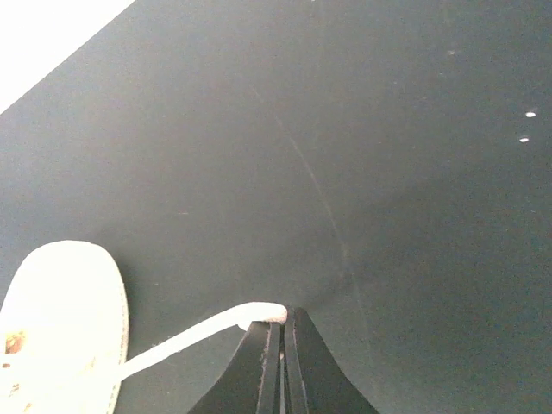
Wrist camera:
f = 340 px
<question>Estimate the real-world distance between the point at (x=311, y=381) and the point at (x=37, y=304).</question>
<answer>I'd say 235 mm.</answer>
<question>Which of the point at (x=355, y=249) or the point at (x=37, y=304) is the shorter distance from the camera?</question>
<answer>The closer one is the point at (x=355, y=249).</answer>
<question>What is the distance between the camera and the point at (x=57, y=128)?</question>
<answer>452 mm or so.</answer>
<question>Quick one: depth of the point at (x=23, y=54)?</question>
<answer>The point at (x=23, y=54) sits about 562 mm away.</answer>
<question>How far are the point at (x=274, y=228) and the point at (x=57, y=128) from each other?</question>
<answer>They're about 397 mm apart.</answer>
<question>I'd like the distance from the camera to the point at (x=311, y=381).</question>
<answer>Approximately 55 mm.</answer>
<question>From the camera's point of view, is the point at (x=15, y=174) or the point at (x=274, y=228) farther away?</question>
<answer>I'd go with the point at (x=15, y=174).</answer>
